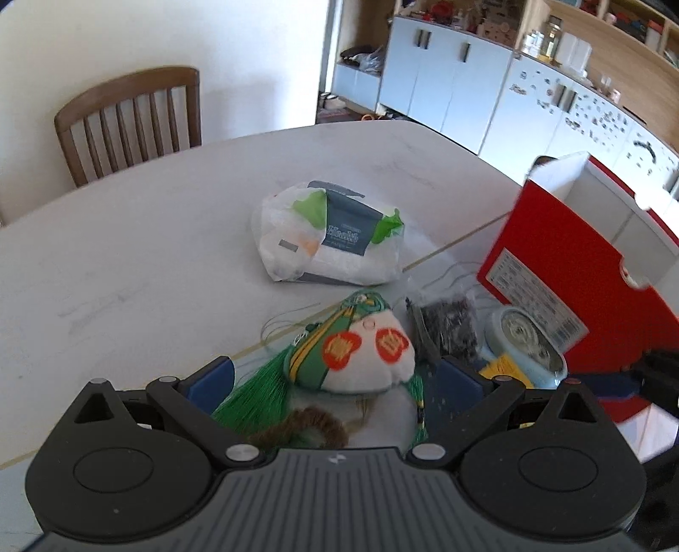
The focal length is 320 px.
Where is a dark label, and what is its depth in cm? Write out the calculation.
Position in the image: (331, 238)
Edge pixels: (334, 247), (355, 199)
Span in pixels = √((355 − 334)² + (247 − 199)²) = 52 px
True span ≈ 3.9 cm
Depth = focal length × true span ÷ span in pixels = 320 × 3.9 ÷ 52 = 24.0 cm
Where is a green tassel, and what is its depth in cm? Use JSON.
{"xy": [263, 389], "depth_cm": 17.4}
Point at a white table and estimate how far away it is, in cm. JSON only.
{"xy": [127, 263], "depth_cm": 22.9}
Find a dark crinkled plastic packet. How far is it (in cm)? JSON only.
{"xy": [446, 323], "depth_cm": 20.4}
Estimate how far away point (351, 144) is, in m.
0.41
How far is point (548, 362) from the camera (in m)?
0.20
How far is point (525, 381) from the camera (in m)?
0.17
